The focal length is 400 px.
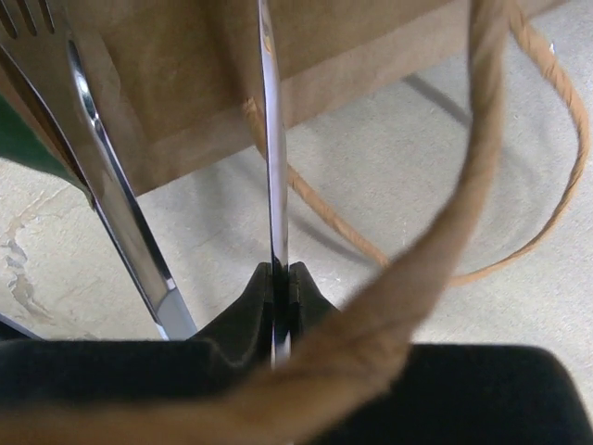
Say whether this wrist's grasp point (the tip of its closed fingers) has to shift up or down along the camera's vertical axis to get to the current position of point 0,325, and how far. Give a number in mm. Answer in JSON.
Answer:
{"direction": "down", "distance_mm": 33}

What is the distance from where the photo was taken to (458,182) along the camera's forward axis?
0.162 meters

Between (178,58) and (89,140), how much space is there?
4.6 cm

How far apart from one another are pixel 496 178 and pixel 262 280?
4.13 inches

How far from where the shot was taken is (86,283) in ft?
0.594

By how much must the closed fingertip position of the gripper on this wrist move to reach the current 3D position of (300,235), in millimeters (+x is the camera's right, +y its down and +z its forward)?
(7, -12, 22)

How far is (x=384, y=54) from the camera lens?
147mm

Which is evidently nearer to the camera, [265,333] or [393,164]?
[265,333]

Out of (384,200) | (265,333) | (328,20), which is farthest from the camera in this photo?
(384,200)

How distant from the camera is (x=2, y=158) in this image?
16.3 cm

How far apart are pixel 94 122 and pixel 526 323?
0.203 metres

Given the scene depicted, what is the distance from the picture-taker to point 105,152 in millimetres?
154

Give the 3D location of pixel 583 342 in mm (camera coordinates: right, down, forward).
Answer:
(132, 55, 184)

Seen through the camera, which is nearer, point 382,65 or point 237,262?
point 382,65

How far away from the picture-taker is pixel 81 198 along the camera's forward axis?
0.168 m

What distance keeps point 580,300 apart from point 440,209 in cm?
7.8

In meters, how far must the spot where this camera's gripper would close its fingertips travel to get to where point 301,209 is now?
0.030

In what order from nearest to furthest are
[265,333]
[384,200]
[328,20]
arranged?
[265,333] < [328,20] < [384,200]

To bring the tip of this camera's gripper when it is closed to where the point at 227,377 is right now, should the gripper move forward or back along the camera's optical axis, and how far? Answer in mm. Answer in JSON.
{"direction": "back", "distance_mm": 109}

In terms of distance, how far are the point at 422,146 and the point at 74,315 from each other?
175mm

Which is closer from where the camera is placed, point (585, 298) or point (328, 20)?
point (328, 20)

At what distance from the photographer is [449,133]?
6.16 inches

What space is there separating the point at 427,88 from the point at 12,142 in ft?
0.538

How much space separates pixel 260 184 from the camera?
0.537 feet

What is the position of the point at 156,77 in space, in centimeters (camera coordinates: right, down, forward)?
(-5.3, -5.4, 14.9)

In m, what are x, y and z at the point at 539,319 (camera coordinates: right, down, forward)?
(0.110, 0.044, 0.181)

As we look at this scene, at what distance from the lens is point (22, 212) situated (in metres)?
0.171
